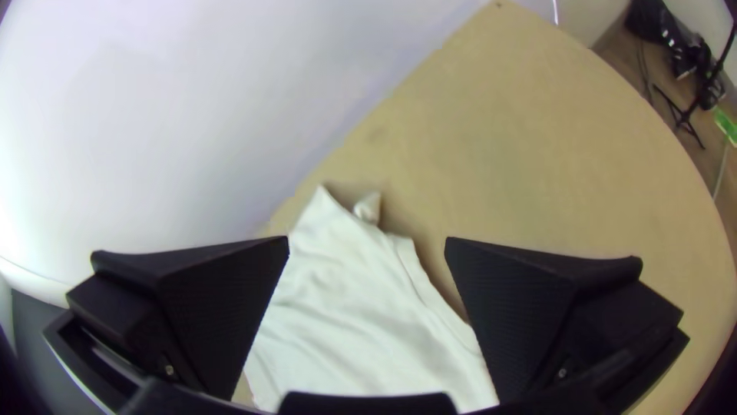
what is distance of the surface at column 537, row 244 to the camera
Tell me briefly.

Close to 22.9 centimeters.

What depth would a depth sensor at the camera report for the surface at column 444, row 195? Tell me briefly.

Maybe 31.0 centimeters.

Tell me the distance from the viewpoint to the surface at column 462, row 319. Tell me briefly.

Maybe 25.6 centimeters.

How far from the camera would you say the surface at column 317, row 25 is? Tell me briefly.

37.9 centimeters from the camera.

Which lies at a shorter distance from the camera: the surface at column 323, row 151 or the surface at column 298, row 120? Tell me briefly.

The surface at column 298, row 120 is closer.

